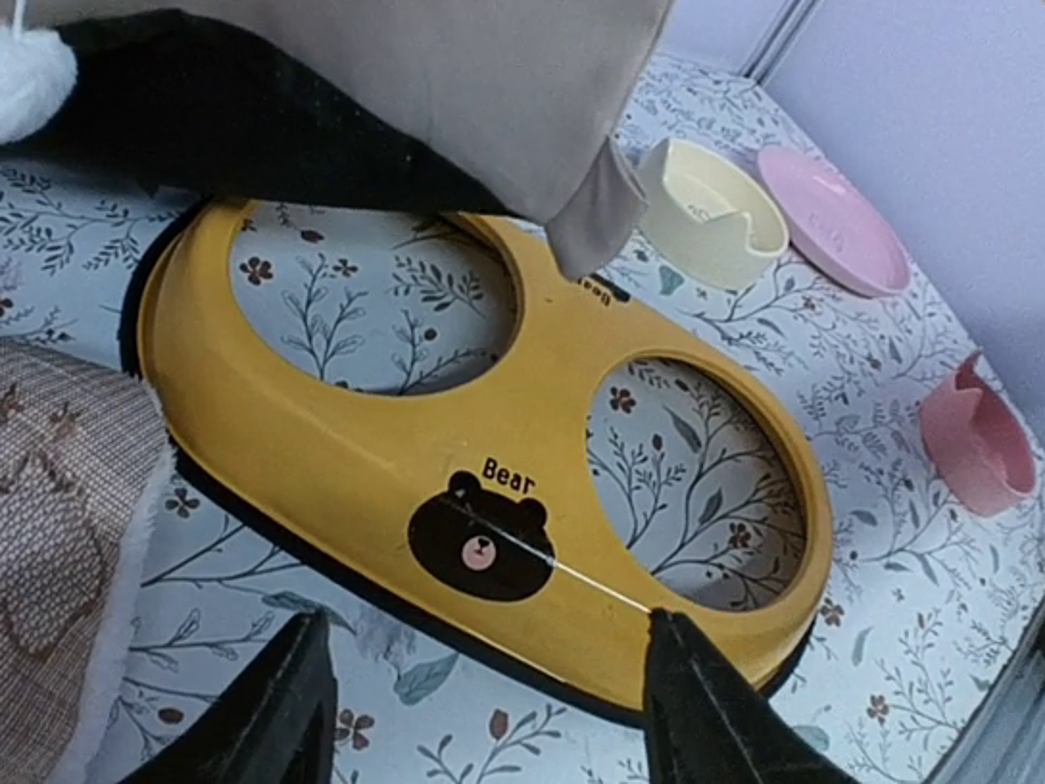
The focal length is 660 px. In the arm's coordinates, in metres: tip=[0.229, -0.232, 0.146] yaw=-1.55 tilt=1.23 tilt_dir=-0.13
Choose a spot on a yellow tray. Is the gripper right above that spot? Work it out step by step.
Yellow tray: at (392, 485)
Going straight down, the gripper lands at: (331, 727)
Gap right in the image ≈ 0.006 m
Gap up in the image ≈ 0.080 m
Image right, in the arm's axes = (cos(yaw), sin(yaw)) = (cos(-1.55), sin(-1.55)) = (0.021, -1.000)
Image up, in the arm's axes = (-sin(yaw), cos(yaw)) = (1.000, 0.021)
Move = gap right · image right + gap up · image up = 0.006 · (0.021, -1.000) + 0.080 · (1.000, 0.021) = (0.080, -0.004) m
Goal = tip + move = (0.229, -0.232) + (0.080, -0.004) = (0.309, -0.236) m
Length of the move = √(0.080² + (-0.004)²) = 0.080 m
Lined up (within 0.02 m)? 0.080 ≥ 0.02, so no
